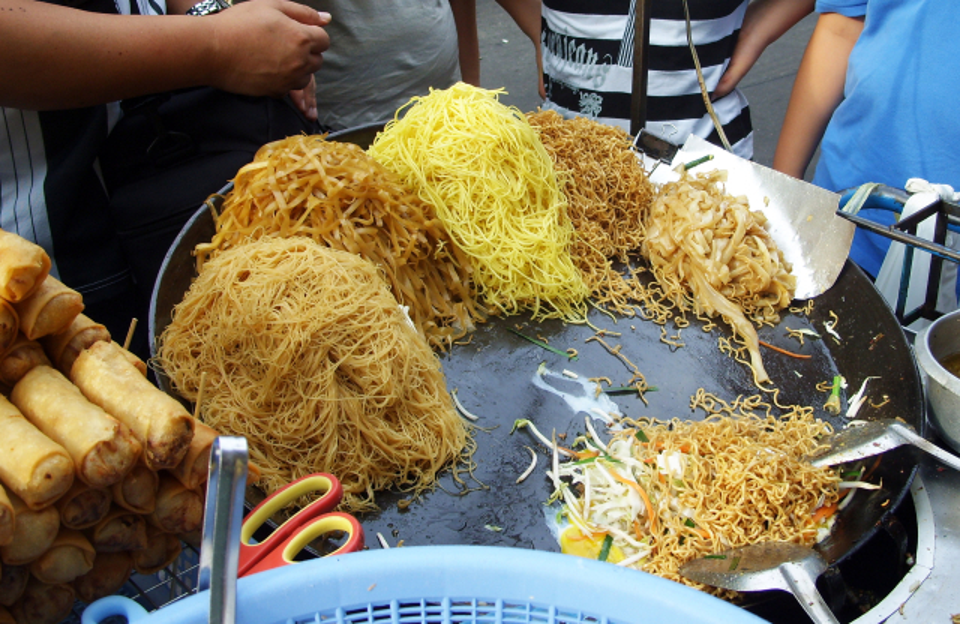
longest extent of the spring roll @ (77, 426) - 0.10 m
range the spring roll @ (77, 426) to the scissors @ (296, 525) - 0.18 m
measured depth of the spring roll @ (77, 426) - 0.57 m
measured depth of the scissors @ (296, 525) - 0.61 m
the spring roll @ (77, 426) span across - 0.04 m
